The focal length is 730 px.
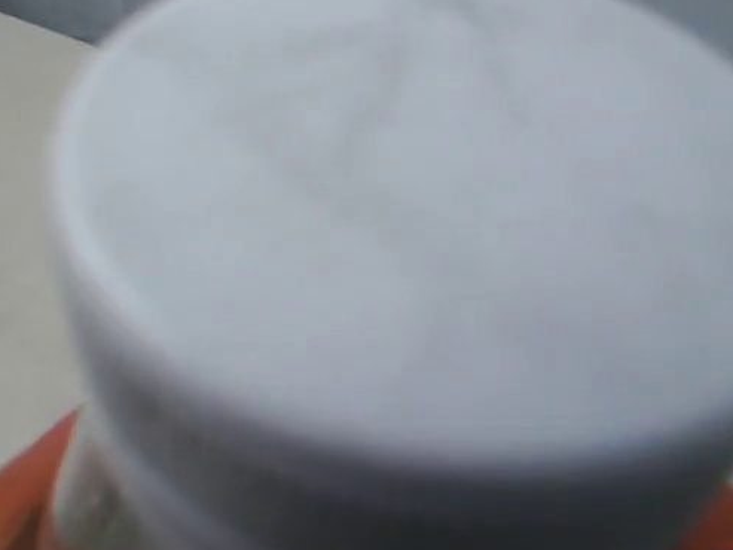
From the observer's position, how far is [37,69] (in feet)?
1.304

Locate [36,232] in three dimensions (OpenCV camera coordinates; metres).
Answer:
(-0.149, -0.019, 0.325)

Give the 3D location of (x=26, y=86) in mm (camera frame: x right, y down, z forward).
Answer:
(-185, -102, 388)

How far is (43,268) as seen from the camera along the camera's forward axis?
1.025 ft

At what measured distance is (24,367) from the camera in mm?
282

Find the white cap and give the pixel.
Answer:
[428,201]

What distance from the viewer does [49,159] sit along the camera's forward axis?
354 mm

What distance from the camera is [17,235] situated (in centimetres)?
32.3

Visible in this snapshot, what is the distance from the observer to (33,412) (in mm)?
271

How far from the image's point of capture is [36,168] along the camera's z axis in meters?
0.350

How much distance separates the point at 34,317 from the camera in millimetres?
297
